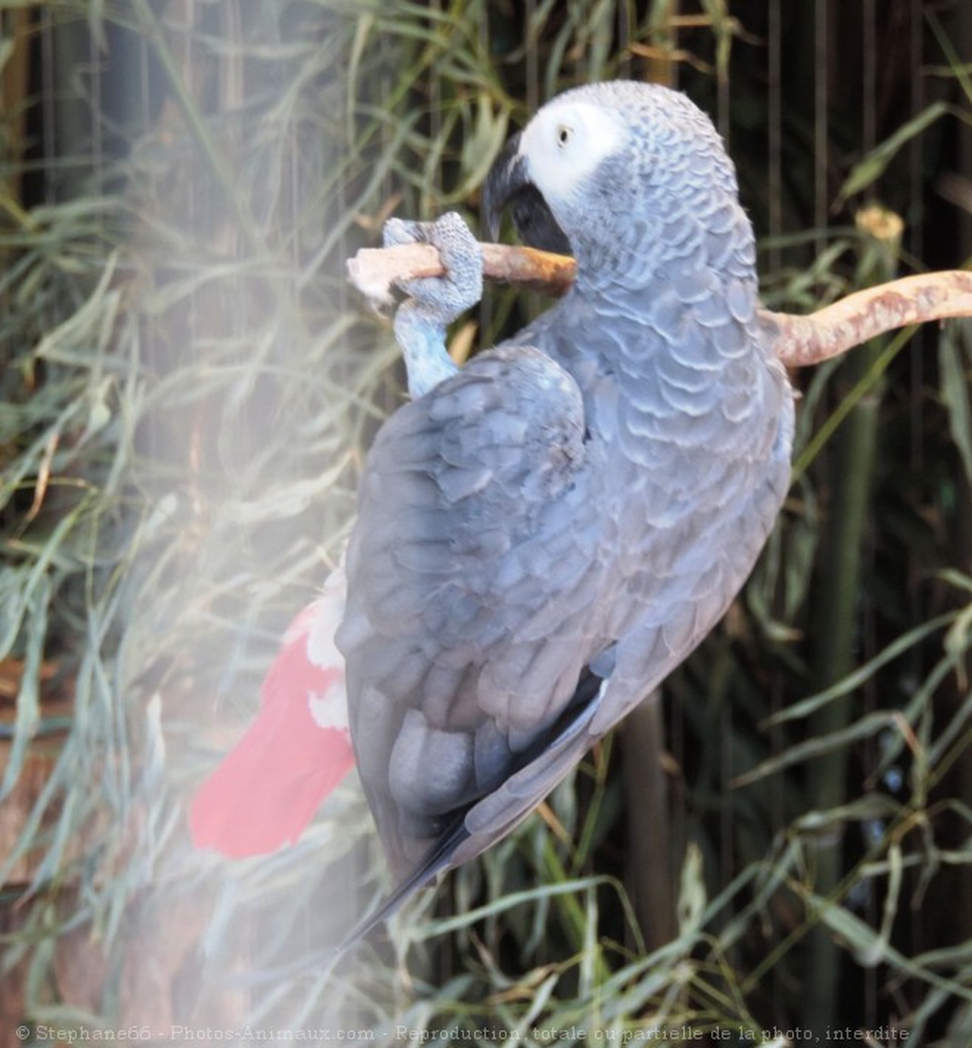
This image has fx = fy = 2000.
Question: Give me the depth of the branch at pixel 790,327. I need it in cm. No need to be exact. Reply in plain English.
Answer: The distance from the camera to the branch at pixel 790,327 is 62 cm.

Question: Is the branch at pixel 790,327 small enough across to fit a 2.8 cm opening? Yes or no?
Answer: yes

